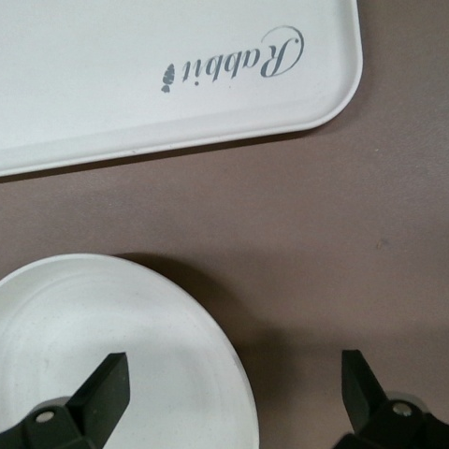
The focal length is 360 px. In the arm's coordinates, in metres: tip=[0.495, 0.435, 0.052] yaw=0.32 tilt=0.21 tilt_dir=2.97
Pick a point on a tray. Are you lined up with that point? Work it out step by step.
Tray: at (144, 74)
Going straight down, the gripper lands at: (256, 325)
Gap right in the image ~ -0.067 m
Gap up in the image ~ 0.152 m
Image right, in the arm's axes = (cos(yaw), sin(yaw)) = (cos(0.32), sin(0.32)) = (0.949, 0.315)
Image up, in the arm's axes = (-sin(yaw), cos(yaw)) = (-0.315, 0.949)
Move = gap right * image right + gap up * image up = -0.067 * (0.949, 0.315) + 0.152 * (-0.315, 0.949) = (-0.111, 0.123) m
New position = tip + move = (0.495, 0.435) + (-0.111, 0.123) = (0.384, 0.558) m
Distance to move = sqrt((-0.111)**2 + 0.123**2) = 0.166 m
Lined up (within 0.02 m)? 0.166 >= 0.02, so no
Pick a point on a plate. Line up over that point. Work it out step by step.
Plate: at (79, 356)
Going straight down, the gripper lands at: (256, 325)
Gap right in the image ~ -0.114 m
Gap up in the image ~ -0.023 m
Image right, in the arm's axes = (cos(yaw), sin(yaw)) = (cos(0.32), sin(0.32)) = (0.949, 0.315)
Image up, in the arm's axes = (-sin(yaw), cos(yaw)) = (-0.315, 0.949)
Move = gap right * image right + gap up * image up = -0.114 * (0.949, 0.315) + (-0.023) * (-0.315, 0.949) = (-0.101, -0.058) m
New position = tip + move = (0.495, 0.435) + (-0.101, -0.058) = (0.394, 0.377) m
Distance to move = sqrt((-0.101)**2 + (-0.058)**2) = 0.116 m
Lined up already (within 0.02 m)? 0.116 >= 0.02, so no
